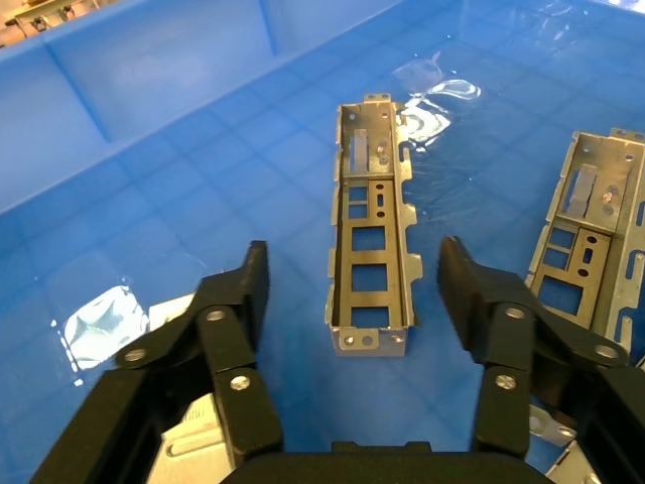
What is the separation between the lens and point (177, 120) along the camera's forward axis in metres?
0.282

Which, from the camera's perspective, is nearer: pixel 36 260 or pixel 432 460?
pixel 432 460

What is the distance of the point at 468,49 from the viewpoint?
290 mm

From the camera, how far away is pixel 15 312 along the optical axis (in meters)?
0.206

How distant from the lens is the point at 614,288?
0.152 metres

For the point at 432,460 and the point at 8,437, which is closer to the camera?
the point at 432,460

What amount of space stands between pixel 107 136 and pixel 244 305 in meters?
0.187

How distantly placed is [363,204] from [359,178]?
0.63 inches

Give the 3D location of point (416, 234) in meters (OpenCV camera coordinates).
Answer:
(0.044, -0.003, 0.204)

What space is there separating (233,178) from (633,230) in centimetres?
18.8

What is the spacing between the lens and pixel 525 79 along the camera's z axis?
0.263 metres

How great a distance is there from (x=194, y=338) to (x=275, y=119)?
18.3 cm

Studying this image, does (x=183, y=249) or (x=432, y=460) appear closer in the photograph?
(x=432, y=460)

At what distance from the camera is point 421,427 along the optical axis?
15.2cm

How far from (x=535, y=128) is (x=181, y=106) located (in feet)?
0.692

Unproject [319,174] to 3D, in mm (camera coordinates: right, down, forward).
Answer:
(-1, -36, 236)

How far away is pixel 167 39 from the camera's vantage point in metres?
0.254

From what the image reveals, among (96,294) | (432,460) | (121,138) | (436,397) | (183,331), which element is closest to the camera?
(432,460)

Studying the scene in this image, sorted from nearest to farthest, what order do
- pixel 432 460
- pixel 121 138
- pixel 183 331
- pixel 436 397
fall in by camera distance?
pixel 432 460, pixel 183 331, pixel 436 397, pixel 121 138

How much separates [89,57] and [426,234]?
199 millimetres

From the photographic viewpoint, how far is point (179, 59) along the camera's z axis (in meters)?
0.264

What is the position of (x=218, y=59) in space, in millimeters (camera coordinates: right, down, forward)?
(-66, -115, 279)

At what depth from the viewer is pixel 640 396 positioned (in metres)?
0.089
